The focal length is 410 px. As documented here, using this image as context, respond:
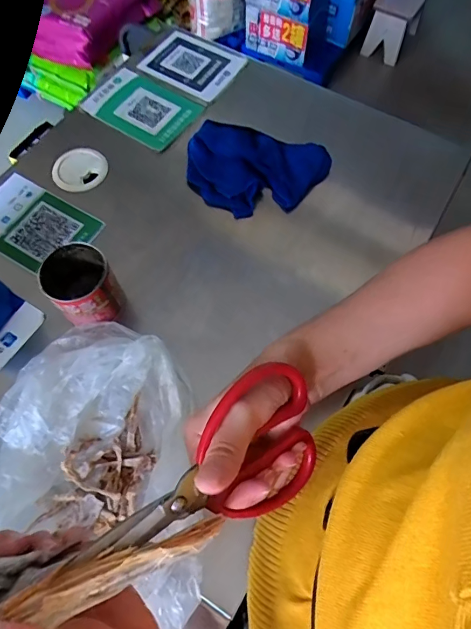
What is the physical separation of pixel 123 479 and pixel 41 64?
173.2 cm

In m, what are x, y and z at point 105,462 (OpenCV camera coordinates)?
(-0.118, 0.134, 0.374)

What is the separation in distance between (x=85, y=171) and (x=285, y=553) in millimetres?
482

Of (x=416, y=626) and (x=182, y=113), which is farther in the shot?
(x=182, y=113)

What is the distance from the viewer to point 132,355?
1.249 feet

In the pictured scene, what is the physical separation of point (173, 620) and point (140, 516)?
0.152 meters

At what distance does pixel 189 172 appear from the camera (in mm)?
522

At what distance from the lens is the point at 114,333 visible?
42.3cm

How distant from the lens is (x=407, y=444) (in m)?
0.243

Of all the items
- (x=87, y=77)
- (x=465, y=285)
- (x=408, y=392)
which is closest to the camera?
(x=465, y=285)

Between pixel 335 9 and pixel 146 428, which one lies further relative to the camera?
pixel 335 9

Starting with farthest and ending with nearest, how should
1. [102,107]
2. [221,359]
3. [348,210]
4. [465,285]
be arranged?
1. [348,210]
2. [102,107]
3. [221,359]
4. [465,285]

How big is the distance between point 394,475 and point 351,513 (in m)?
0.034

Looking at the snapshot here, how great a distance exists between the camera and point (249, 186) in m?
0.507

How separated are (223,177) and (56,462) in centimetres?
36.3

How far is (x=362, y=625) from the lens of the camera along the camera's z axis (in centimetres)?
19.3

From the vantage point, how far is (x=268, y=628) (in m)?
0.275

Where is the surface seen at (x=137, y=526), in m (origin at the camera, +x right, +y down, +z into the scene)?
(-0.054, 0.116, 0.226)

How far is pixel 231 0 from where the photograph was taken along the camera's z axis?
176.1 cm

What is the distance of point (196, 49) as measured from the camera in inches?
25.00

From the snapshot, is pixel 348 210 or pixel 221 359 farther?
pixel 348 210

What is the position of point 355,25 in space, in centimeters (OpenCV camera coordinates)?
(62.7, -151.2, 215.6)

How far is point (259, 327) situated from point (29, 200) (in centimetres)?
33.0
